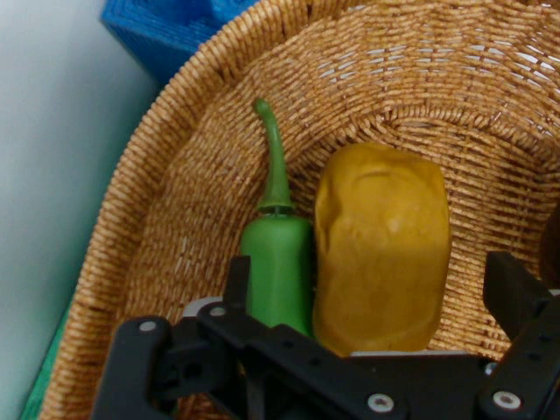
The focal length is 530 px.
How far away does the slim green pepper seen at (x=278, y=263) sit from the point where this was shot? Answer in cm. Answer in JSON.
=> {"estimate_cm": 21.8}
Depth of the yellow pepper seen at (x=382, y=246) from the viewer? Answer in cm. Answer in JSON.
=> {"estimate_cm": 19.8}
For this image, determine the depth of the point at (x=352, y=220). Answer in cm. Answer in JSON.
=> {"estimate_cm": 20.1}
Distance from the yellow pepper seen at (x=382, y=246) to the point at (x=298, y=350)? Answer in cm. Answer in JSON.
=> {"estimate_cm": 9.4}
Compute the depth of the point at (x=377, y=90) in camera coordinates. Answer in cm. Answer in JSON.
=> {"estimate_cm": 24.4}
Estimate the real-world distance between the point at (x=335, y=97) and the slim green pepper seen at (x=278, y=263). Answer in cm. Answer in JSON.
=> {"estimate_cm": 8.1}
